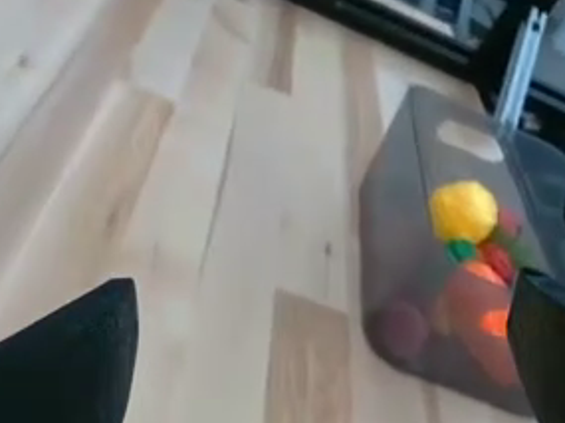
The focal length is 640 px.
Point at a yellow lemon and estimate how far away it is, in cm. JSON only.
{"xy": [462, 203], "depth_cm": 43.7}
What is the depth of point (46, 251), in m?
0.322
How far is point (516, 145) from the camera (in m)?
0.481
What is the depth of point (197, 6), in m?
0.621
